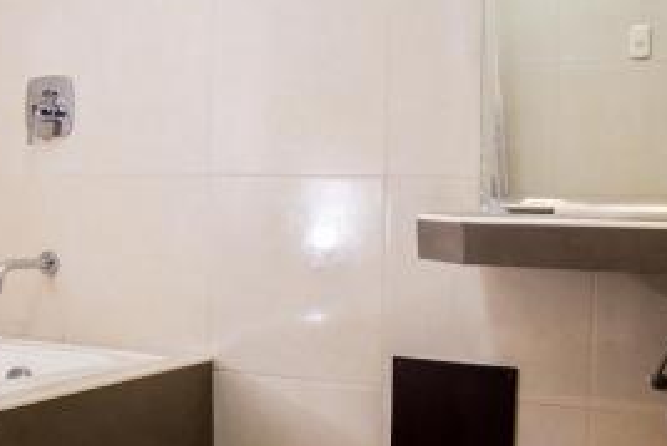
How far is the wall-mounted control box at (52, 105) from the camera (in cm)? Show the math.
Edge pixels: (49, 74), (49, 141)
Physical span ≈ 18.2 cm
Span in pixels = 141 - 74 = 67 px
Focal length ≈ 960 px
Distance = focal length × physical span / span in pixels = 960 × 18.2 / 67 = 260.8 cm
